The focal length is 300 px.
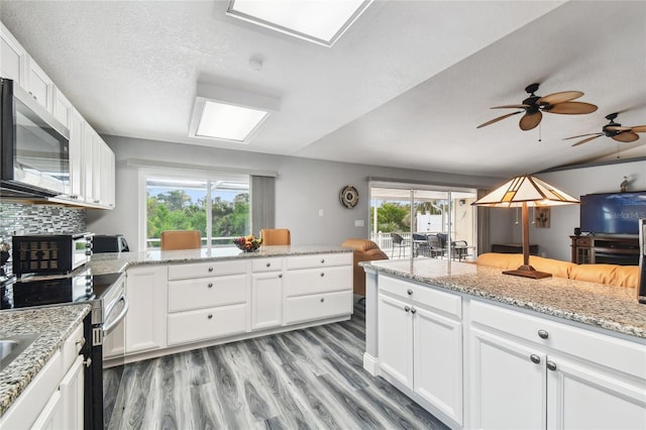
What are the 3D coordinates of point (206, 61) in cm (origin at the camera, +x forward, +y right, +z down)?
(210, -82, -108)

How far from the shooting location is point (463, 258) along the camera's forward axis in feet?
25.0

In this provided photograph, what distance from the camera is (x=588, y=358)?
41.9 inches

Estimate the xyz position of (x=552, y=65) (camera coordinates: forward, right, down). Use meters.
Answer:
(2.97, 2.28, -1.49)

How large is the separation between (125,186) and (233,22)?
321 cm

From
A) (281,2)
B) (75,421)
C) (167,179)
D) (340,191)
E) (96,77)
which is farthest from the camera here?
(340,191)

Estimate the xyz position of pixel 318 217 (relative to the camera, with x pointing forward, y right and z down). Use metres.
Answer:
(5.36, -0.08, 0.05)

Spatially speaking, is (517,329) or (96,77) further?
(96,77)

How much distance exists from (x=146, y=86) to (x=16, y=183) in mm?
1576

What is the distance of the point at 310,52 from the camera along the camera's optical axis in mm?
2025

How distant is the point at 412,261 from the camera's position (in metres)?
2.34

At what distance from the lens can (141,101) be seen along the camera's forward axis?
2.82 metres

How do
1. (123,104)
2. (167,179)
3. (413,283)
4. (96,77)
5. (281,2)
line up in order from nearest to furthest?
(281,2) → (413,283) → (96,77) → (123,104) → (167,179)

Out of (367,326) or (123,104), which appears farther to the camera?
(123,104)

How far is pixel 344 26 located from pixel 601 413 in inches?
77.7

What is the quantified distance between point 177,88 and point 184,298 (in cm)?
181

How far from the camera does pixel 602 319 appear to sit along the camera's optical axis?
1.03 meters

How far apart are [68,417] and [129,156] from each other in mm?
3709

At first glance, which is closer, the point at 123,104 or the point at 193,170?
the point at 123,104

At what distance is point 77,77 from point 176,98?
705mm

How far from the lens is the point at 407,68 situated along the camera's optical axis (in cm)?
220

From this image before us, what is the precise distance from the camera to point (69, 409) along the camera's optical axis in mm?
1063

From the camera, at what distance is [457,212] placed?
771 cm
